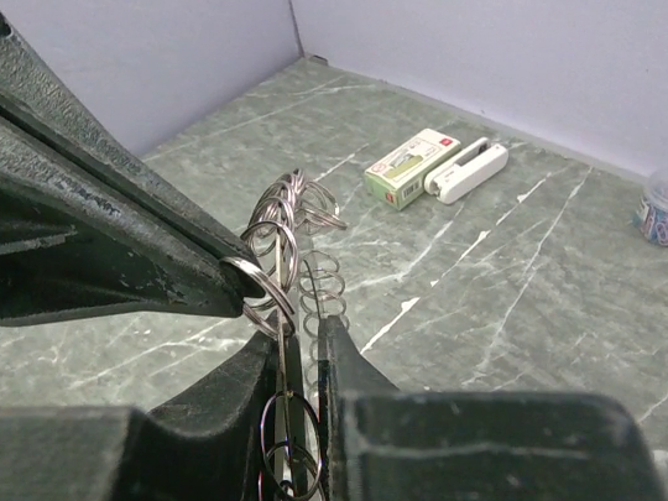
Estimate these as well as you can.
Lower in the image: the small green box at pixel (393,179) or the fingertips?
The fingertips
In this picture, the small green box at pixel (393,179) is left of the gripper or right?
Right
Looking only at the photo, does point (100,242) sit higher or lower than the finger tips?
Higher
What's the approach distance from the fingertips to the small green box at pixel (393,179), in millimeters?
346 mm
